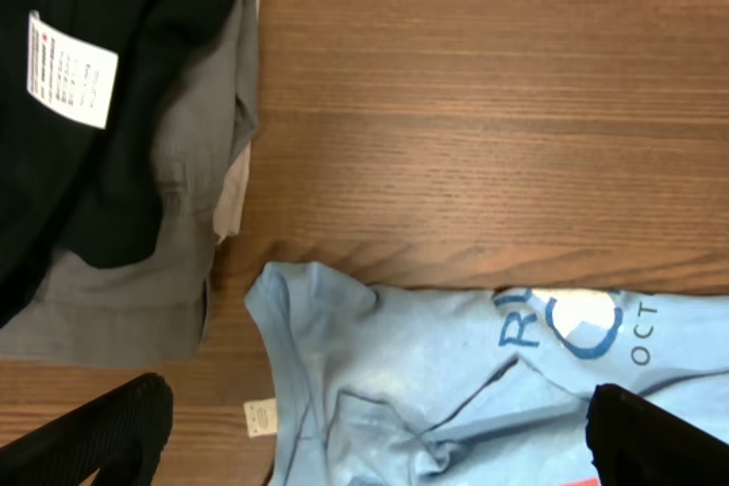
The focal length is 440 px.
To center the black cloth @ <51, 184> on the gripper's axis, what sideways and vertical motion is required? In the gripper frame, pointing the fingers straight at the black cloth @ <51, 184> calls for a shift of 12.2 centimeters left and 2.1 centimeters up.
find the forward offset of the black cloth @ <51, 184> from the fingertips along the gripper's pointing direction 8.4 centimeters.
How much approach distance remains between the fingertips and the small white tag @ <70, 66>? The small white tag @ <70, 66>: 8.0 centimeters.
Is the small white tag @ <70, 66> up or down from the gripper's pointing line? In the gripper's own frame, pointing straight at the small white tag @ <70, 66> requires the gripper to move up.
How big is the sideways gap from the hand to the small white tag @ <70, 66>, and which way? Should be 10.0 centimeters left.
